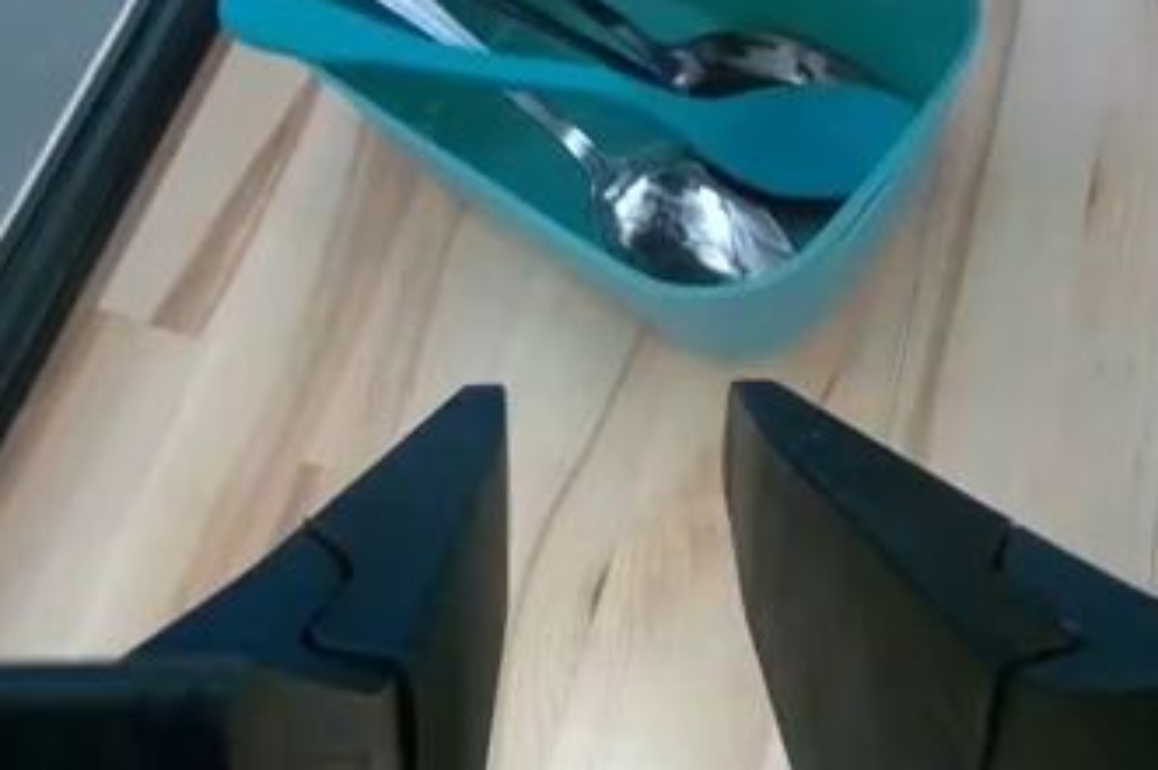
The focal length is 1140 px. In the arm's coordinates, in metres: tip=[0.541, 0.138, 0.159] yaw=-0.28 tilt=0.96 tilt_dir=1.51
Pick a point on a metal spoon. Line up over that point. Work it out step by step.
Metal spoon: pixel (680, 225)
Going straight down, the gripper lands at: (806, 726)
Error right in the image: about -0.012 m
Error up in the image: about 0.107 m
Image right, in the arm's axes = (cos(yaw), sin(yaw)) = (cos(-0.28), sin(-0.28)) = (0.961, -0.276)
Image up, in the arm's axes = (-sin(yaw), cos(yaw)) = (0.276, 0.961)
Move = error right * image right + error up * image up = -0.012 * (0.961, -0.276) + 0.107 * (0.276, 0.961) = (0.018, 0.106) m
Target = tip + move = (0.541, 0.138) + (0.018, 0.106) = (0.559, 0.244) m
Distance to move = sqrt(0.018^2 + 0.106^2) = 0.108 m
Lined up to begin with (within 0.02 m)? 0.108 >= 0.02, so no
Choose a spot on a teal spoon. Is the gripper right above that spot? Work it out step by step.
Teal spoon: pixel (795, 141)
Going straight down, the gripper lands at: (806, 726)
Error right in the image: about 0.018 m
Error up in the image: about 0.130 m
Image right, in the arm's axes = (cos(yaw), sin(yaw)) = (cos(-0.28), sin(-0.28)) = (0.961, -0.276)
Image up, in the arm's axes = (-sin(yaw), cos(yaw)) = (0.276, 0.961)
Move = error right * image right + error up * image up = 0.018 * (0.961, -0.276) + 0.130 * (0.276, 0.961) = (0.053, 0.120) m
Target = tip + move = (0.541, 0.138) + (0.053, 0.120) = (0.594, 0.258) m
Distance to move = sqrt(0.053^2 + 0.120^2) = 0.131 m
Lined up (within 0.02 m)? 0.131 >= 0.02, so no
